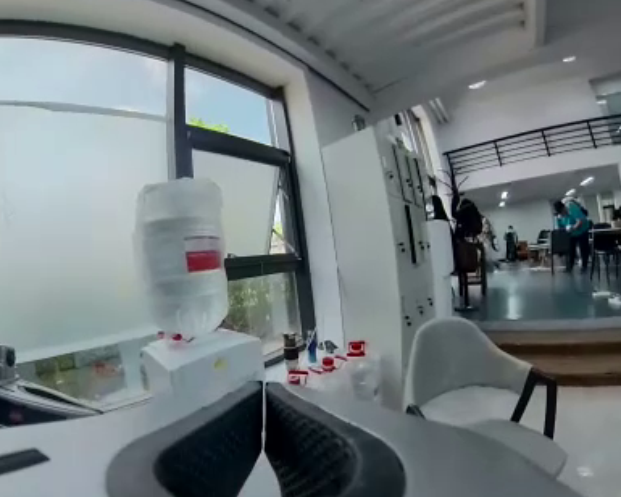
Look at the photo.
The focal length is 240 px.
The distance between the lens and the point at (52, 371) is 0.633m.
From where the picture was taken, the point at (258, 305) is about 1.634m away.
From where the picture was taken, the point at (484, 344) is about 0.774m away.
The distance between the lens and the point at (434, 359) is 0.773m.
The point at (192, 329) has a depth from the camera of 0.600m.
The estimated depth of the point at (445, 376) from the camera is 0.761m.
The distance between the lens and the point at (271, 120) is 1.928m.
